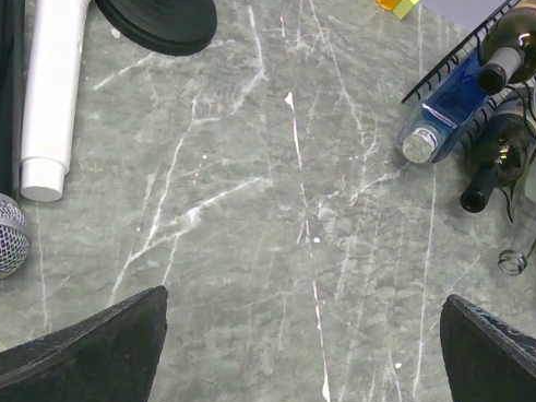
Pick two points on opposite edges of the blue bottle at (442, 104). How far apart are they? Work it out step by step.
Physical size ~ 5.8 cm
Edge pixels: (429, 95), (468, 122)
Size in the image = sqrt((468 - 429)**2 + (122 - 95)**2) = 47 px
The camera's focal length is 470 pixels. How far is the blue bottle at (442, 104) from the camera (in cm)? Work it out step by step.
Depth = focal length * physical size / size in the image = 470 * 5.8 / 47 = 58.0 cm
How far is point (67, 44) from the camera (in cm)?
34.9
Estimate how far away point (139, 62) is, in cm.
41.8
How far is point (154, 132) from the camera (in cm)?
40.0
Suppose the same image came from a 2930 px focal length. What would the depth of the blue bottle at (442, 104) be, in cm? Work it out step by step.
Depth = focal length * physical size / size in the image = 2930 * 5.8 / 47 = 361.6 cm
